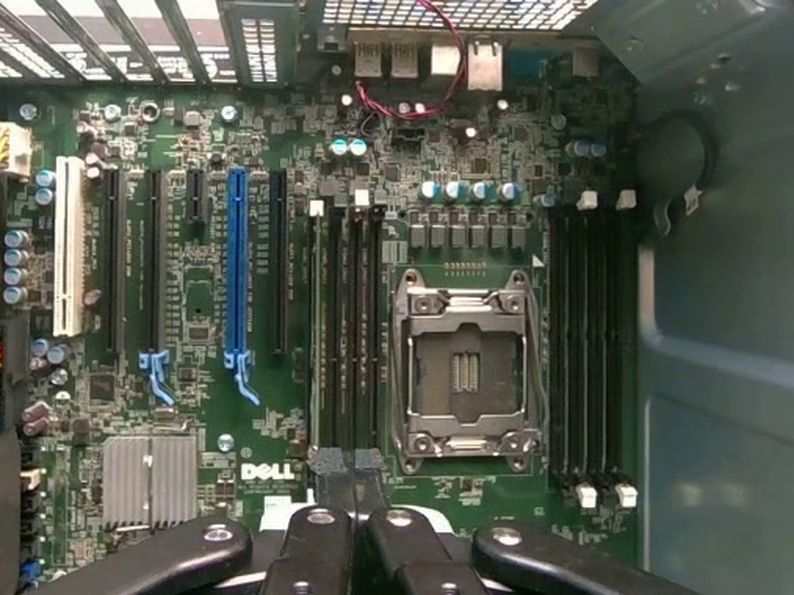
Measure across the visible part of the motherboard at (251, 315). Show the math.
Real span ≈ 30.5 cm
Opposite edges: (31, 322), (627, 304)
Span in the image = sqrt((627 - 31)^2 + (322 - 304)^2) = 596 px
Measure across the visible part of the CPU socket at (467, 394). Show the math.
Real span ≈ 8.5 cm
Opposite edges: (466, 289), (468, 457)
Span in the image = sqrt((468 - 466)^2 + (457 - 289)^2) = 168 px
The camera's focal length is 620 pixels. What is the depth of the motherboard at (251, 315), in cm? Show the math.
Depth = focal length * real span / span in the image = 620 * 30.5 / 596 = 31.7 cm
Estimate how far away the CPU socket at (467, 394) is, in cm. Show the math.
Depth = focal length * real span / span in the image = 620 * 8.5 / 168 = 31.4 cm
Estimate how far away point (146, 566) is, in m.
0.089
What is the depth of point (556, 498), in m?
0.318
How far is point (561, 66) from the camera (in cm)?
31.7
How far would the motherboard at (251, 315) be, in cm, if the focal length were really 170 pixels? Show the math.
Depth = focal length * real span / span in the image = 170 * 30.5 / 596 = 8.7 cm
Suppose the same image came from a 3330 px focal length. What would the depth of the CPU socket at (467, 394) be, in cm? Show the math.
Depth = focal length * real span / span in the image = 3330 * 8.5 / 168 = 168.5 cm
